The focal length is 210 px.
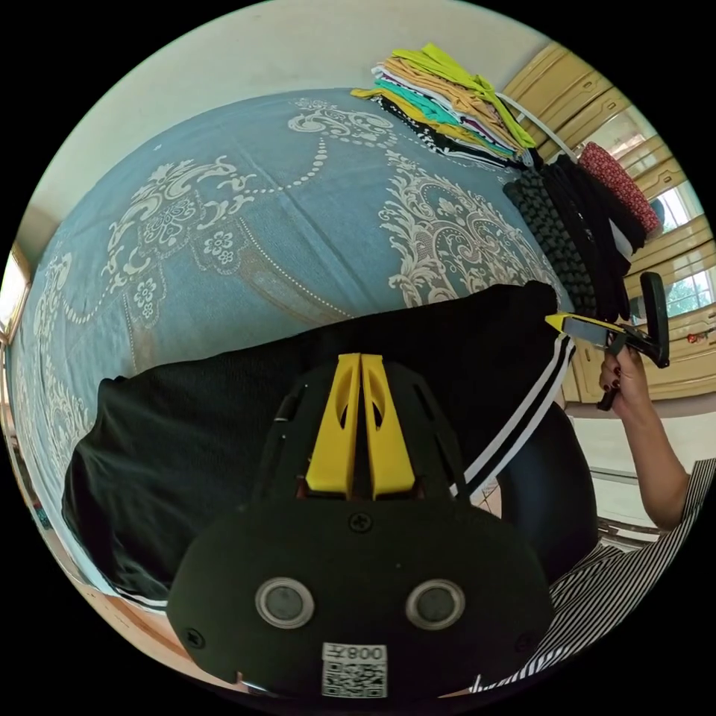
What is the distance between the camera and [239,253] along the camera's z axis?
205 mm

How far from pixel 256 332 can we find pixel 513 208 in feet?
2.08

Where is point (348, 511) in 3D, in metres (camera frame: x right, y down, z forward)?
(-0.003, 0.040, 0.049)

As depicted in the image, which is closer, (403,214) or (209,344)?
(209,344)

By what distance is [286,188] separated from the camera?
22.9cm

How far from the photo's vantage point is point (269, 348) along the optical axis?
0.568 feet

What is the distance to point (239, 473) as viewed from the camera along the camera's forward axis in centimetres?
14.7

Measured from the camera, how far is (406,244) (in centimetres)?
25.5

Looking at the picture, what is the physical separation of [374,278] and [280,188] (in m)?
0.20

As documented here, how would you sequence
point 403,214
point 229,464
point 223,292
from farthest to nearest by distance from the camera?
point 403,214
point 223,292
point 229,464

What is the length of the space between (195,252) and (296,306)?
0.532 ft

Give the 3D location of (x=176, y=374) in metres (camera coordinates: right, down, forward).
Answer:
(-0.175, 0.009, 0.152)

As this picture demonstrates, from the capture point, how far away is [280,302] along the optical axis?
0.21 m

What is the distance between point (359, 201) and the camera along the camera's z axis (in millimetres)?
250

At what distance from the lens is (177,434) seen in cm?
14.3

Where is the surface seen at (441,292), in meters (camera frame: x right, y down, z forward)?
(0.107, -0.095, 0.257)

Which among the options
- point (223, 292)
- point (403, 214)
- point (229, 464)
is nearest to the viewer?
point (229, 464)

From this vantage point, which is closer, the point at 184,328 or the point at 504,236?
the point at 184,328

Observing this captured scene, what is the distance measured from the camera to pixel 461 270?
0.27 metres

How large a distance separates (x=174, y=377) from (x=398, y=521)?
216mm

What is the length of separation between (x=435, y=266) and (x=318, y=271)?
0.16 metres

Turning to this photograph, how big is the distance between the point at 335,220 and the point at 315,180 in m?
0.09

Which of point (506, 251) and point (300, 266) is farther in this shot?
point (506, 251)
